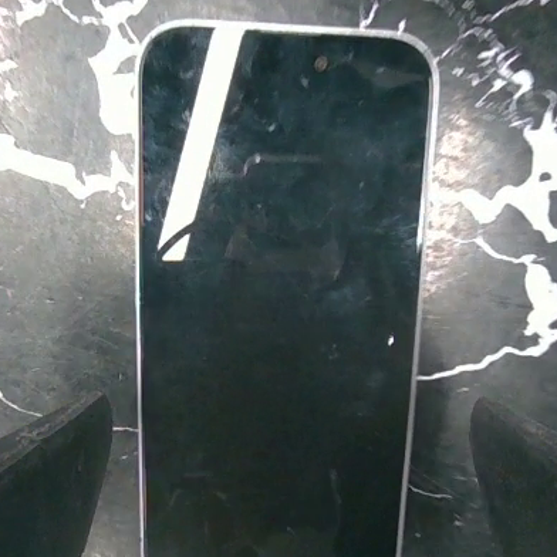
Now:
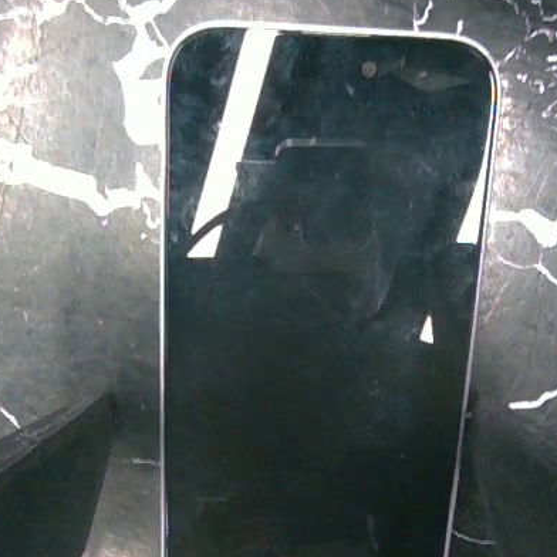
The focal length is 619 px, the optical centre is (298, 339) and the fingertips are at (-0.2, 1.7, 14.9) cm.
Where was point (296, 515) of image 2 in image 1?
[266, 483]
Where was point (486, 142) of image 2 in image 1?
[427, 129]
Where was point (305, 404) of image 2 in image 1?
[271, 371]
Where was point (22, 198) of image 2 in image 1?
[4, 183]
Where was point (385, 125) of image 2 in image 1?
[337, 114]
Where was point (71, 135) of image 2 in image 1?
[50, 125]
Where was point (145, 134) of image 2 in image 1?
[119, 124]
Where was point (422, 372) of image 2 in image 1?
[376, 339]
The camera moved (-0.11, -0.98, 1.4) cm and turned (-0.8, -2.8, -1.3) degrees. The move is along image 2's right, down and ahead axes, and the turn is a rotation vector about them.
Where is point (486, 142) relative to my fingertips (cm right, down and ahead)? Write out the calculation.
Match in image 1: (427, 129)
Lens distortion: small
Corrected for the turn = (427, 129) rotated by (0.8, 2.8, 1.3) degrees = (465, 120)
Shift in y = 120 - 142 = -22 px
Pixels from centre = 120 - 339 = -219 px
Depth = (focal length · move down - pixels from centre · move ahead) / shift = (619 · (-0.98) - (-219) · 1.4) / (-22) = (-606.62 - (-306.6)) / (-22) = -300.02 / (-22) = 13.6 cm
Right of the camera = (x - centre x) · depth / focal length = (486 - 298) · 13.6 / 619 = 4.1 cm
Down from the camera = (y - centre y) · depth / focal length = (142 - 339) · 13.6 / 619 = -4.3 cm
From the fingertips = (right, down, depth) - fingertips = (4.1, -4.3, 13.6) - (-0.2, 1.7, 14.9) = (4.3, -6.0, -1.3) cm
Between the fingers? no
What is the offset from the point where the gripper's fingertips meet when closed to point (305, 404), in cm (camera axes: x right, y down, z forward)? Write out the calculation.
Match in image 1: (271, 371)
Lens distortion: small
Corrected for the turn = (271, 371) rotated by (0.8, 2.8, 1.3) degrees = (301, 362)
Shift in y = 362 - 404 = -42 px
Pixels from centre = 362 - 339 = 23 px
Depth = (focal length · move down - pixels from centre · move ahead) / shift = (619 · (-0.98) - 23 · 1.4) / (-42) = (-606.62 - 32.2) / (-42) = -638.82 / (-42) = 15.2 cm
Right of the camera = (x - centre x) · depth / focal length = (305 - 298) · 15.2 / 619 = 0.2 cm
Down from the camera = (y - centre y) · depth / focal length = (404 - 339) · 15.2 / 619 = 1.6 cm
From the fingertips = (right, down, depth) - fingertips = (0.2, 1.6, 15.2) - (-0.2, 1.7, 14.9) = (0.4, -0.1, 0.3) cm
Between the fingers? yes
